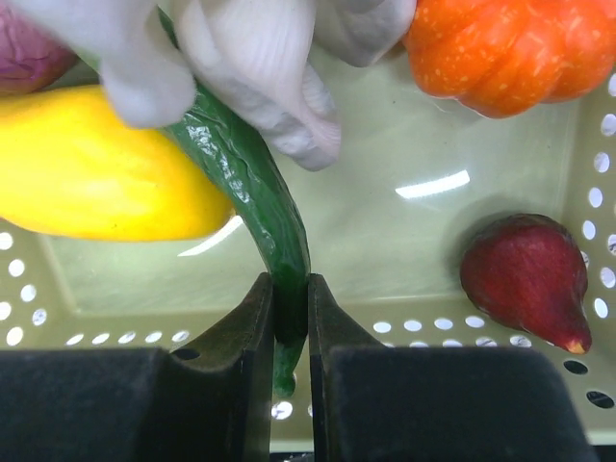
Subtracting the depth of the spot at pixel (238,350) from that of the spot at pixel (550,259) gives 0.068 m.
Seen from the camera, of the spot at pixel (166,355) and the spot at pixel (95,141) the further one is the spot at pixel (95,141).
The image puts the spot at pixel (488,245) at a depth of 0.162 m.
